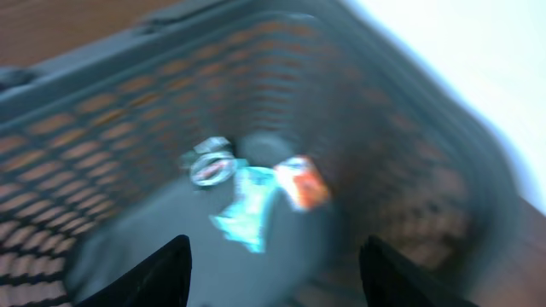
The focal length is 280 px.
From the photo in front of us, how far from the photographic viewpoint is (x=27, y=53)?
1.166 ft

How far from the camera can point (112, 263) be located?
368 mm

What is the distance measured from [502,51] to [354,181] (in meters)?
0.312

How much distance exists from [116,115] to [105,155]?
0.180ft

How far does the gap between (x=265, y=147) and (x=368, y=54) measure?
24.4 centimetres

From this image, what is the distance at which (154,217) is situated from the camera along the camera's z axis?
398 mm

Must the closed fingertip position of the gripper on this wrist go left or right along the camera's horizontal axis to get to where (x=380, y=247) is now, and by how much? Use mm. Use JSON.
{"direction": "right", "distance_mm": 32}

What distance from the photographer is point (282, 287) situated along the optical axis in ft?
1.225

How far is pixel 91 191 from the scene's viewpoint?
31.3cm

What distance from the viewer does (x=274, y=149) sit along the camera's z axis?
460 mm

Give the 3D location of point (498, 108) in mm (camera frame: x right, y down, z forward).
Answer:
(376, -76, 461)

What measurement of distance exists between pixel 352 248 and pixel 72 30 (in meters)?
0.487

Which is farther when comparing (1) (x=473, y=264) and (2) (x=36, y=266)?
(2) (x=36, y=266)

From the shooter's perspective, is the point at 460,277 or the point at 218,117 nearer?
the point at 460,277

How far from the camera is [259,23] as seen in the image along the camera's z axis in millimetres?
280

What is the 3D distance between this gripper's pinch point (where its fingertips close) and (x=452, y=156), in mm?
207

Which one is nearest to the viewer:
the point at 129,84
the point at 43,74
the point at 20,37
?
the point at 43,74

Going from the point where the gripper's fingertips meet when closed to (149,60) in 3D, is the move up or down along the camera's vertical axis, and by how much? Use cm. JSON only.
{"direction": "up", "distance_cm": 11.5}

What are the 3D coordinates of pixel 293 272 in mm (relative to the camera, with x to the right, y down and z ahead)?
(26, 164, 383)

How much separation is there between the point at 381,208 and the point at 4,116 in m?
0.357

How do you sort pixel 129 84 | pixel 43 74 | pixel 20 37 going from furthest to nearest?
pixel 20 37
pixel 129 84
pixel 43 74

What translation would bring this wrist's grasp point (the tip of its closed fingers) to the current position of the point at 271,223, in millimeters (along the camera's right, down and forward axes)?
(-4, 69, 317)

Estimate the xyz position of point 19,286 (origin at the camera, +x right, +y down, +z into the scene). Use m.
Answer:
(-0.266, 0.138, 0.286)

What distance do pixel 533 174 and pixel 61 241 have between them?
28.82 inches

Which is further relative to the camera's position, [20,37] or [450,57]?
[450,57]

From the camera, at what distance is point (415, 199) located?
27.8 centimetres

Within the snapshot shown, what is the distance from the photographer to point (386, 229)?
0.318 m
